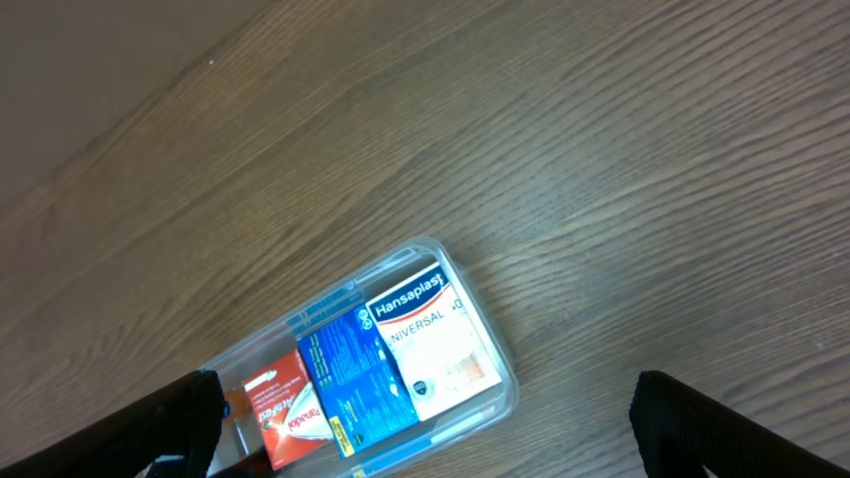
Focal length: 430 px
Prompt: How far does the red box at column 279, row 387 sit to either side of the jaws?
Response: 0.133 m left.

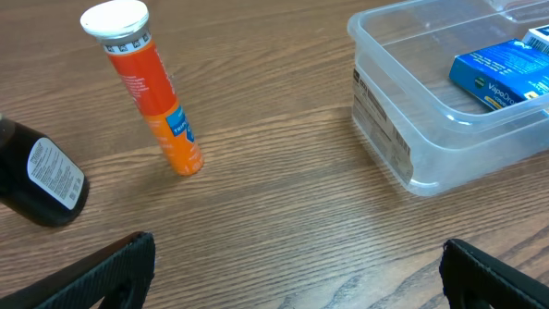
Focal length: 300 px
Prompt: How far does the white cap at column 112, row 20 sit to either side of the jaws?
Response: 0.097 m left.

